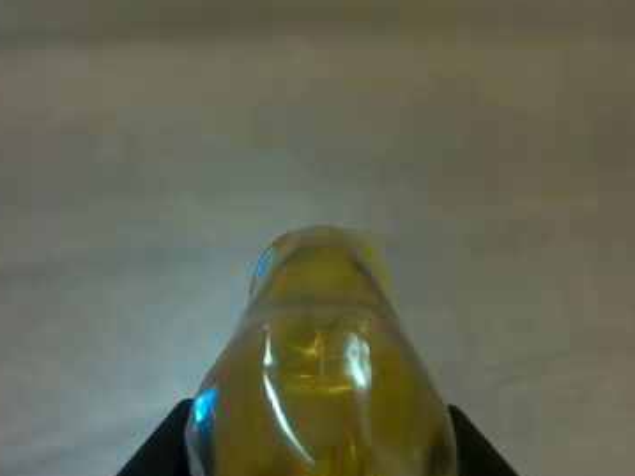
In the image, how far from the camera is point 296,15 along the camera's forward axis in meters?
0.406

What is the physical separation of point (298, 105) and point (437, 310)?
0.576 feet

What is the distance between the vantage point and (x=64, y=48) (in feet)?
1.333

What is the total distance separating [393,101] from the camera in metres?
0.426

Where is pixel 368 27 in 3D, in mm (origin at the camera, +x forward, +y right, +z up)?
(431, 39, 160)

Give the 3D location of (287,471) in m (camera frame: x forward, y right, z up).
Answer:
(0.070, -0.004, -0.028)

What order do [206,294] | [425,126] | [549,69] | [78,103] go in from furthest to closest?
[549,69]
[425,126]
[78,103]
[206,294]

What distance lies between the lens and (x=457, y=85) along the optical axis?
1.433ft

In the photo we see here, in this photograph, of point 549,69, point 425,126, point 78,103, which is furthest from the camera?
point 549,69

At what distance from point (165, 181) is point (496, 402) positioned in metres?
0.261

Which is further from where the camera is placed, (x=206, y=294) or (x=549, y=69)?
(x=549, y=69)

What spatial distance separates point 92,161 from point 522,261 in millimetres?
302

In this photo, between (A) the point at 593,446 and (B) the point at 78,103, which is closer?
(A) the point at 593,446

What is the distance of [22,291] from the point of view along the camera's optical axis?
0.355m

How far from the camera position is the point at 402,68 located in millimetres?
435

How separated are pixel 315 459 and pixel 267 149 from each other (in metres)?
0.345

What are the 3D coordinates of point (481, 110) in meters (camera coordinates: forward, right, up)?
(0.433, 0.126, 0.098)

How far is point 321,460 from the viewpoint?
70 mm

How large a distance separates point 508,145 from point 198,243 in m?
0.238

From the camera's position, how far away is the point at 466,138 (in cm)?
42.4

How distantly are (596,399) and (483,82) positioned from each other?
244mm

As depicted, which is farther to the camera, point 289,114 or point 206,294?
point 289,114

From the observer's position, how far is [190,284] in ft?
1.208
